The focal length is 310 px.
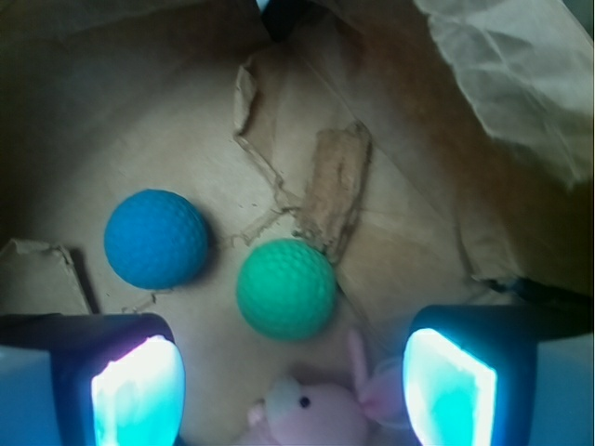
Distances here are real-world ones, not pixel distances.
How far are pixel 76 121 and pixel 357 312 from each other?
0.158m

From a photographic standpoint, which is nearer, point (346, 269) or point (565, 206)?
point (565, 206)

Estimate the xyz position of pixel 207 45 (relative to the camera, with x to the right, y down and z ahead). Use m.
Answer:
(-0.036, -0.087, 0.143)

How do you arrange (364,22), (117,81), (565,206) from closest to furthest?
(565,206) < (364,22) < (117,81)

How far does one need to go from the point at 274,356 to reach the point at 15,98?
15.9 cm

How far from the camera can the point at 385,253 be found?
5.44 inches

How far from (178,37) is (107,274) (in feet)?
0.383

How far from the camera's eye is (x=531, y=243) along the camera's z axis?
0.102 metres

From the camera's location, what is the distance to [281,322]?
108 mm

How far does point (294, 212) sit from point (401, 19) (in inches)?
3.35

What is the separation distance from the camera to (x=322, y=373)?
13.6 centimetres

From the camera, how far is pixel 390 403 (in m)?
0.111

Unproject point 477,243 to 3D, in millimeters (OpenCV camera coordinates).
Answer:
(81, 7, 124)

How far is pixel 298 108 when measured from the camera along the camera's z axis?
0.144m

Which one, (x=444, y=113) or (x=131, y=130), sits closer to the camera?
(x=444, y=113)

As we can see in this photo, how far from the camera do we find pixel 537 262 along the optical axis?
100 mm

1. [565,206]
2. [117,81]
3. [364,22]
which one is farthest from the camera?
[117,81]

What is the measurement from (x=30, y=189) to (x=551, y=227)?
215 millimetres

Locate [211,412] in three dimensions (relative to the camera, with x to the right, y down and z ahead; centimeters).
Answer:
(-3.2, 8.4, 13.6)

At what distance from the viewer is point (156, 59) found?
0.458 feet

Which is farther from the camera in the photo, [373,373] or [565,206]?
[373,373]

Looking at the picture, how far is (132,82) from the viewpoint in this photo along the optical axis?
140mm

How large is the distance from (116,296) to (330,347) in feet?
0.336
